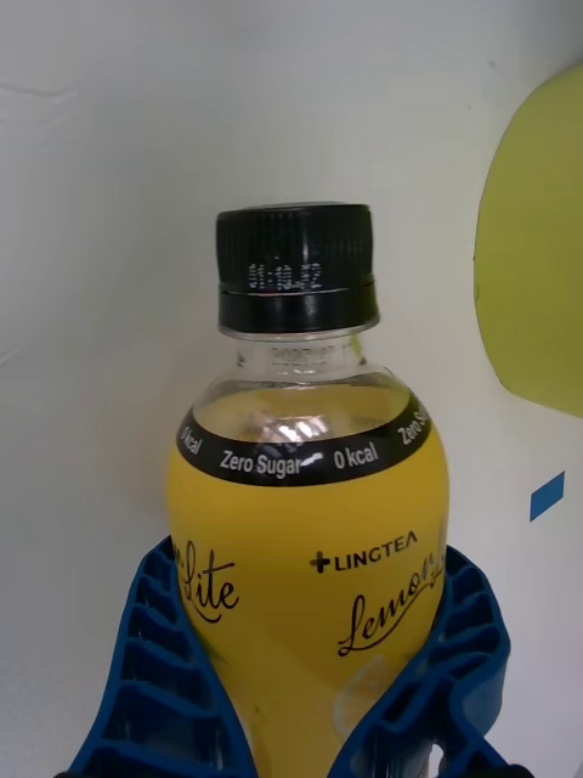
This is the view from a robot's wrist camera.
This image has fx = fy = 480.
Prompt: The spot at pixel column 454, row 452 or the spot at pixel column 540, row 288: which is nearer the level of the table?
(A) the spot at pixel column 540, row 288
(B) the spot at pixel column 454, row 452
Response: B

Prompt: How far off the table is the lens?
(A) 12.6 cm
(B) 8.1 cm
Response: A

